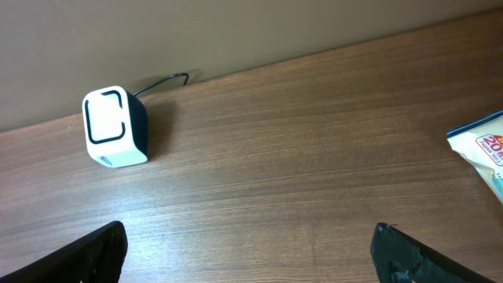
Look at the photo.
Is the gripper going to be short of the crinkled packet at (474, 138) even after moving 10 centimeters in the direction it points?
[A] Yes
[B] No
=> A
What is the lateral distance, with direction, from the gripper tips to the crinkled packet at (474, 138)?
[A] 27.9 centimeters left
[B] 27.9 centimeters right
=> B
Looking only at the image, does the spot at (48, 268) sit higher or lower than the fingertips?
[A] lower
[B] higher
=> A
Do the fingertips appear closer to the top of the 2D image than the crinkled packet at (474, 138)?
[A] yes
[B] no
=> B
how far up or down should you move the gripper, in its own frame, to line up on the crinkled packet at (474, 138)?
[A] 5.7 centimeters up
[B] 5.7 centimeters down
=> B
